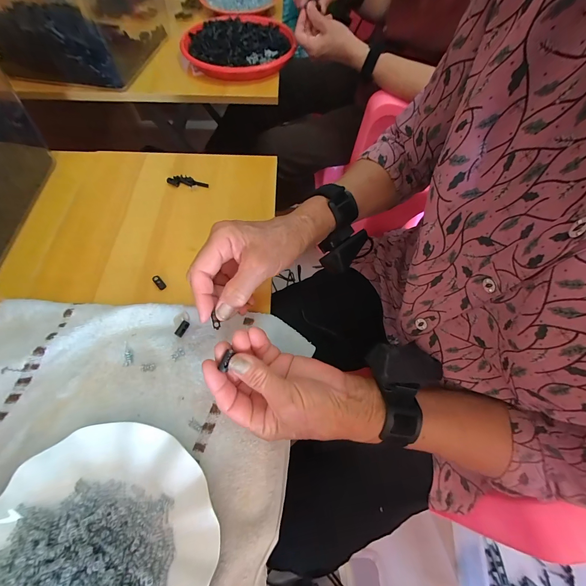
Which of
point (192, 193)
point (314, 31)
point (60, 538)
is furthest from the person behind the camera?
point (314, 31)

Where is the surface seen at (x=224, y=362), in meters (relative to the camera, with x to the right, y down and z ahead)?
(-0.059, 0.059, 0.247)

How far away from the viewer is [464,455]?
0.265 m

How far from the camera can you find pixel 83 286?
1.173ft

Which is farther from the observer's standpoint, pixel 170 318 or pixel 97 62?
pixel 97 62

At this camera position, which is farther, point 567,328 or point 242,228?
point 242,228

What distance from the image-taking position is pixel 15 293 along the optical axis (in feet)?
1.119

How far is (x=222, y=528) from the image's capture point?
0.777 ft

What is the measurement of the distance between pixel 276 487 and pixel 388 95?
2.165ft

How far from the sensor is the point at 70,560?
214 mm

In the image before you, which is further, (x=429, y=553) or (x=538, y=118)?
(x=429, y=553)

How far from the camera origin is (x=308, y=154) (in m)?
0.671

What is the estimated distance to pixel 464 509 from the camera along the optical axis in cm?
31.4

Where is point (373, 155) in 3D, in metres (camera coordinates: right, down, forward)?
(0.095, -0.161, 0.337)

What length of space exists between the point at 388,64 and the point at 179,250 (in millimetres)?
511

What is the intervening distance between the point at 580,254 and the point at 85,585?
1.296 ft

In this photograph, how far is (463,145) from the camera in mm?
212

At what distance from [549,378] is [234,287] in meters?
0.250

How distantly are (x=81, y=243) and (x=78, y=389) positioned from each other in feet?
0.653

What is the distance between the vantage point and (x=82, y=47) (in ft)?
1.596

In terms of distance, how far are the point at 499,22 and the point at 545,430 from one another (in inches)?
12.59

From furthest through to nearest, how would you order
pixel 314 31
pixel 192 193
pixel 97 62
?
pixel 314 31 → pixel 97 62 → pixel 192 193

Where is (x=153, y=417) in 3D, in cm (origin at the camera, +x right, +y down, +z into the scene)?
(-13.8, 12.3, 28.5)
